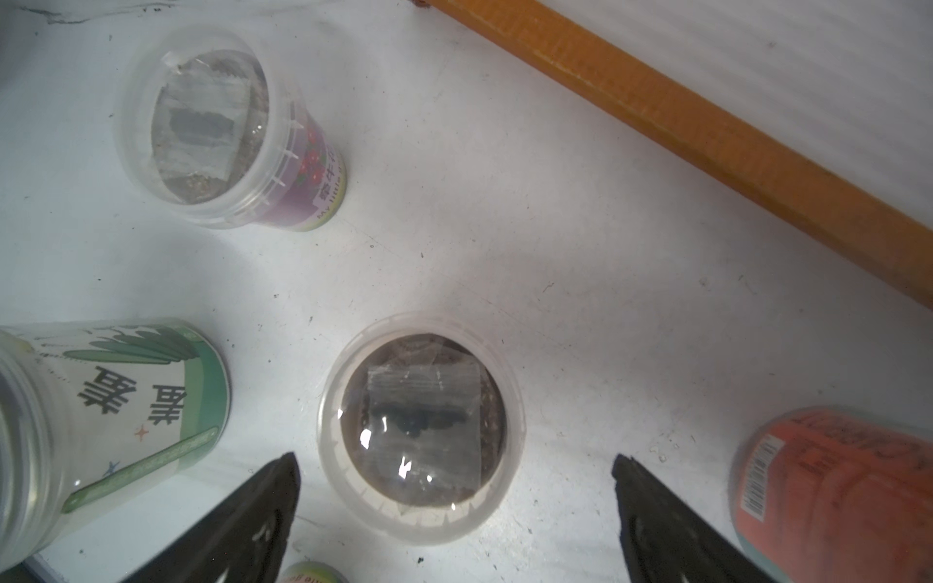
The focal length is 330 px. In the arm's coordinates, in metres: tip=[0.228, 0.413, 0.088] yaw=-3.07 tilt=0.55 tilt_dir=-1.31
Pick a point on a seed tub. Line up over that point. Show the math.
Seed tub: pixel (422, 429)
Spot straight below the gripper: (458, 464)
Error right in the picture ≈ -0.012 m
Error up in the picture ≈ 0.009 m
Picture right, in the arm's axes = (cos(yaw), sin(yaw)) = (cos(-3.07), sin(-3.07)) = (-0.997, -0.072)
Picture up, in the arm's axes = (-sin(yaw), cos(yaw)) = (0.072, -0.997)
Move = error right × picture right + error up × picture up = -0.012 × (-0.997, -0.072) + 0.009 × (0.072, -0.997) = (0.013, -0.008) m
Target = tip + move = (0.228, 0.413) + (0.013, -0.008) = (0.241, 0.405) m
Distance to move = √(0.013² + (-0.008)²) = 0.015 m
Lined up before the move (within 0.02 m)? 0.015 < 0.02, so yes
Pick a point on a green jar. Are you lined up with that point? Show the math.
Green jar: pixel (101, 429)
Spot straight below the gripper: (458, 464)
Error right in the picture ≈ -0.139 m
Error up in the picture ≈ 0.002 m
Picture right, in the arm's axes = (cos(yaw), sin(yaw)) = (cos(-3.07), sin(-3.07)) = (-0.997, -0.072)
Picture up, in the arm's axes = (-sin(yaw), cos(yaw)) = (0.072, -0.997)
Move = error right × picture right + error up × picture up = -0.139 × (-0.997, -0.072) + 0.002 × (0.072, -0.997) = (0.139, 0.008) m
Target = tip + move = (0.228, 0.413) + (0.139, 0.008) = (0.367, 0.421) m
Distance to move = √(0.139² + 0.008²) = 0.139 m
Lined up (within 0.02 m)? 0.139 ≥ 0.02, so no
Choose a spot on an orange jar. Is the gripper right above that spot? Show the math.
Orange jar: pixel (832, 500)
Spot straight below the gripper: (458, 464)
Error right in the picture ≈ 0.124 m
Error up in the picture ≈ -0.012 m
Picture right, in the arm's axes = (cos(yaw), sin(yaw)) = (cos(-3.07), sin(-3.07)) = (-0.997, -0.072)
Picture up, in the arm's axes = (-sin(yaw), cos(yaw)) = (0.072, -0.997)
Move = error right × picture right + error up × picture up = 0.124 × (-0.997, -0.072) + (-0.012) × (0.072, -0.997) = (-0.124, 0.003) m
Target = tip + move = (0.228, 0.413) + (-0.124, 0.003) = (0.104, 0.416) m
Distance to move = √((-0.124)² + 0.003²) = 0.124 m
Lined up (within 0.02 m)? 0.124 ≥ 0.02, so no
